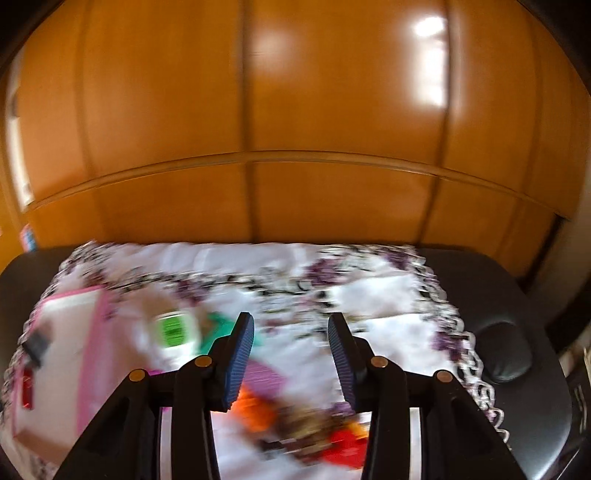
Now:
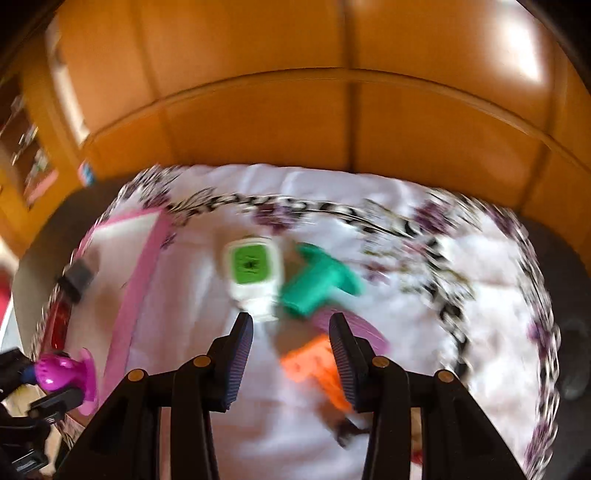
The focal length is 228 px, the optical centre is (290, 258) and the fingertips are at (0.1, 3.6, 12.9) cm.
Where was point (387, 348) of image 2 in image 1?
[286, 383]
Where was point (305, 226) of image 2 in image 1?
[215, 297]
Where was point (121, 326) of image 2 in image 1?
[81, 386]
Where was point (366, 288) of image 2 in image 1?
[265, 340]
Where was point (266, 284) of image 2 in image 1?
[187, 345]
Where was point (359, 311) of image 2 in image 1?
[260, 359]
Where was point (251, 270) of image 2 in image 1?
[175, 336]
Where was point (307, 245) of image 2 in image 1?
[217, 312]
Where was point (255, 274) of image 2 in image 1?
[179, 338]
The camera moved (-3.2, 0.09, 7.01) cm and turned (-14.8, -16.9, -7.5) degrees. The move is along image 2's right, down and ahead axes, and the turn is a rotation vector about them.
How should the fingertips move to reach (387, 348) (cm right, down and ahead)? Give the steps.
In image 1: (286, 383)
Lens distortion: too large to triangulate
Estimated depth ≈ 15.9 cm
Right of the camera ≈ 7.7 cm
Down from the camera ≈ 7.1 cm
From the fingertips = (right, down, depth) - fingertips = (7.7, 7.1, 15.9) - (0.1, 3.6, 12.9) = (7.6, 3.5, 3.0) cm
Would the fingertips close on that exact spot? no
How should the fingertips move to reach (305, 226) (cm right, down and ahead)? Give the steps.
In image 1: (215, 297)
Lens distortion: too large to triangulate
Estimated depth ≈ 27.1 cm
Right of the camera = (x - centre x) × depth / focal length = (305 - 290) × 27.1 / 228 = 1.8 cm
Down from the camera = (y - centre y) × depth / focal length = (226 - 258) × 27.1 / 228 = -3.8 cm
From the fingertips = (right, down, depth) - fingertips = (1.8, -3.8, 27.1) - (0.1, 3.6, 12.9) = (1.7, -7.4, 14.2) cm
Would the fingertips close on that exact spot? no
